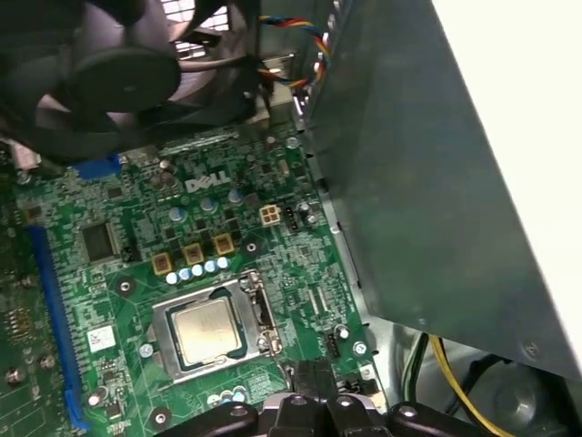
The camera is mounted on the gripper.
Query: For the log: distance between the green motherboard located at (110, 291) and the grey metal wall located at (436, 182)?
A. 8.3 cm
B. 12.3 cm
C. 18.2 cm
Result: C.
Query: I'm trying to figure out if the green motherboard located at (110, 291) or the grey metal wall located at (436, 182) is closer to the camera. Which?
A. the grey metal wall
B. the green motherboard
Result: A.
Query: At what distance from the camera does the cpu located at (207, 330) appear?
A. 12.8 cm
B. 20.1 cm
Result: B.
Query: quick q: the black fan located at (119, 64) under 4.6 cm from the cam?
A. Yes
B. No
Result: B.
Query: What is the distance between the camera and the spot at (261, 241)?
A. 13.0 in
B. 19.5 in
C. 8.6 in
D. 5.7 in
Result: C.
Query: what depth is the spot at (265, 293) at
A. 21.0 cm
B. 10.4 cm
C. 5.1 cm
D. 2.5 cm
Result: A.
